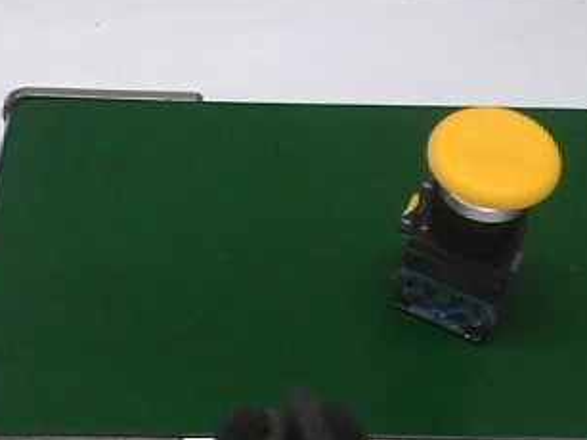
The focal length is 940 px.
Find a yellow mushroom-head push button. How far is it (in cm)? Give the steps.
Pixel: (494, 161)
Edges: (419, 193), (523, 238)
Size in the image = sqrt((523 - 419)**2 + (238 - 193)**2) = 113 px
Real size ~ 3.5 cm
Distance from the camera = focal length * real size / size in the image = 940 * 3.5 / 113 = 29.1 cm
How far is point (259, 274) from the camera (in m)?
0.333
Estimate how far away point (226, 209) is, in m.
0.351
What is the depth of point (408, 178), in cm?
36.3
